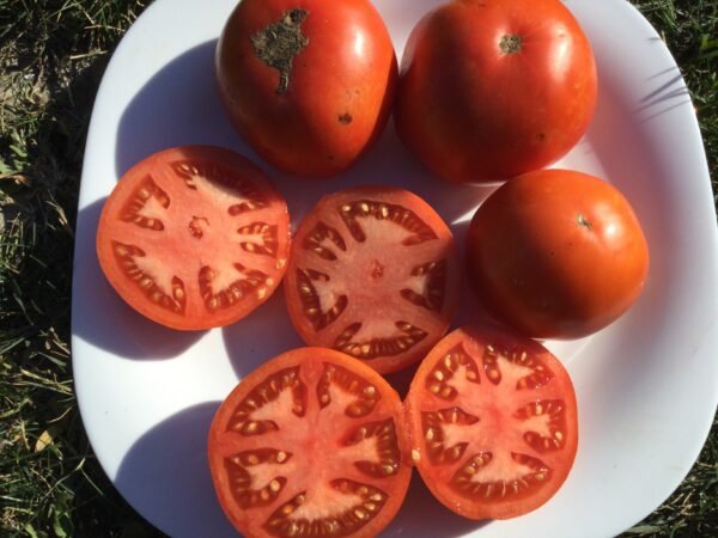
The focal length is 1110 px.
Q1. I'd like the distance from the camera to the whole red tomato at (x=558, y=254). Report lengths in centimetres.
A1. about 39.1 cm

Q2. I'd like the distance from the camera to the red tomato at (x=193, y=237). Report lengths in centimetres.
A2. about 42.3 cm

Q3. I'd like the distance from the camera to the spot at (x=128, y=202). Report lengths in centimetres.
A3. about 42.4 cm

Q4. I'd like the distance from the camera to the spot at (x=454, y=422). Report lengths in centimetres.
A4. about 40.8 cm

